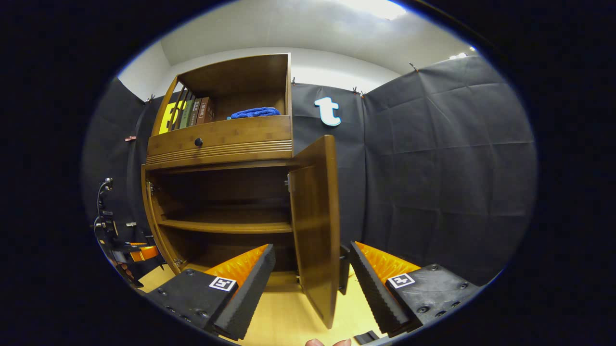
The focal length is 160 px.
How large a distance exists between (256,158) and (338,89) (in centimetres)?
130.7

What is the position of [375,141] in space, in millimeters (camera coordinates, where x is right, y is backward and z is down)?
(534, -1139, -328)

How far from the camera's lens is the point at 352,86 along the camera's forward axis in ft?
4.36

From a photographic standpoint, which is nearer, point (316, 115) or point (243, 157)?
point (243, 157)

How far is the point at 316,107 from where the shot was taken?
115.0 centimetres

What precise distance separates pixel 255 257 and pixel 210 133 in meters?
0.45

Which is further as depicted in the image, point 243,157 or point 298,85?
point 298,85

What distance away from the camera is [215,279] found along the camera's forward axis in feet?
0.20

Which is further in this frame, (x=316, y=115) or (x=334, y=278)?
(x=316, y=115)

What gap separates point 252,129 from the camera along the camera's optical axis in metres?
0.42

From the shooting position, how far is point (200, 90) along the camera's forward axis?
567mm

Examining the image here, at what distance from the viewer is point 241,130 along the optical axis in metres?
0.41

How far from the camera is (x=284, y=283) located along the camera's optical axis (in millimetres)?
465

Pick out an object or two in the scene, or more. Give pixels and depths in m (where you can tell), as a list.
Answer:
- folded blue cloth (255, 113): 0.503 m
- tall brown wooden shoe cabinet (219, 144): 0.398 m
- pale wooden floor (284, 317)

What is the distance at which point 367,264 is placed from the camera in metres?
0.09

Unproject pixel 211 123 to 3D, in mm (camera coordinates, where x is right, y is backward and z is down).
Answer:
(-307, -390, -190)

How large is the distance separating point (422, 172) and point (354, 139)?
2.115 ft

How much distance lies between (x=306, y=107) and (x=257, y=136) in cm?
86.6
